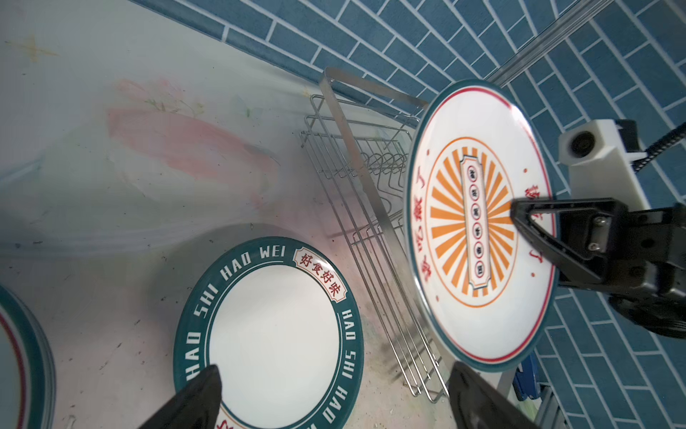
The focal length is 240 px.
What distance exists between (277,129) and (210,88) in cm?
9.4

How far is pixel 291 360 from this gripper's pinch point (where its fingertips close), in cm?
17.3

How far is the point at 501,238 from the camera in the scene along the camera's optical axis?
0.18 m

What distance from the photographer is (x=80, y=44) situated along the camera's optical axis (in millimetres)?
241

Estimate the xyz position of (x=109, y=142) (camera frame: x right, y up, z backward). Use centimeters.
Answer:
(-20.9, 8.1, -22.5)

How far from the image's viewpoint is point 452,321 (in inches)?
5.62

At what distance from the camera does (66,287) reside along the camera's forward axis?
0.573 ft

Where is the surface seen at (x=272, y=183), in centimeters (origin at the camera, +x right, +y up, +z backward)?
(-8.1, 6.3, -31.9)

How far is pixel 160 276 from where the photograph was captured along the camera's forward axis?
21.0 centimetres

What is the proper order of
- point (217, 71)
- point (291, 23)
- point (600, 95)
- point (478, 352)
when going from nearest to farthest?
1. point (478, 352)
2. point (217, 71)
3. point (291, 23)
4. point (600, 95)

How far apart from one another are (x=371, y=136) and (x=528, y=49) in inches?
17.53

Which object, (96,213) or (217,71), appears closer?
(96,213)

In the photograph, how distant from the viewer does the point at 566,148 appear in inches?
8.77

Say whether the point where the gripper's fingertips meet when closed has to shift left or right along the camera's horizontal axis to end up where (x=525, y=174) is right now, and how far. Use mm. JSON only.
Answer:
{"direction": "right", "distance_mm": 153}

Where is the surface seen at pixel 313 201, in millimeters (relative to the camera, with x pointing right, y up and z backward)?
(-30, 44, -351)

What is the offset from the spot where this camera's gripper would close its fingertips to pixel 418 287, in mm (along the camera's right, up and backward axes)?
(44, 26, -29)

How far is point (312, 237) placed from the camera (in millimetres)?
325

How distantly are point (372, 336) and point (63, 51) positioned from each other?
43.7 centimetres

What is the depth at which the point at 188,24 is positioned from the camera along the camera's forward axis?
14.07 inches

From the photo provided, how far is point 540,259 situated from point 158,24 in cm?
48.1

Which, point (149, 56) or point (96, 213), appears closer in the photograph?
point (96, 213)

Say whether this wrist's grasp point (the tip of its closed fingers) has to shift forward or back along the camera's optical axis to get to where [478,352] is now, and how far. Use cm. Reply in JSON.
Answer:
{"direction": "forward", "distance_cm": 5.4}

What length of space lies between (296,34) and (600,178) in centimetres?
44.8

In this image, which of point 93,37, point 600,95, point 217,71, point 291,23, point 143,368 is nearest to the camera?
point 143,368

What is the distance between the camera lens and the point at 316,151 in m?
0.40

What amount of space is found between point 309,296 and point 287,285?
3.0cm

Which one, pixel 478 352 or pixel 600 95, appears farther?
pixel 600 95
